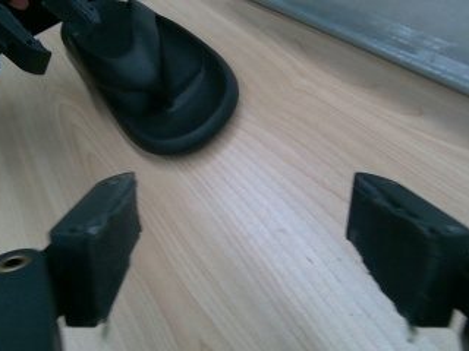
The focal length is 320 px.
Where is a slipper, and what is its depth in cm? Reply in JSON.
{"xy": [163, 78], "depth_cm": 27.0}
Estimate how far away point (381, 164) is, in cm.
22.0
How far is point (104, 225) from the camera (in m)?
0.071
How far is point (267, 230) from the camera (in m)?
0.211
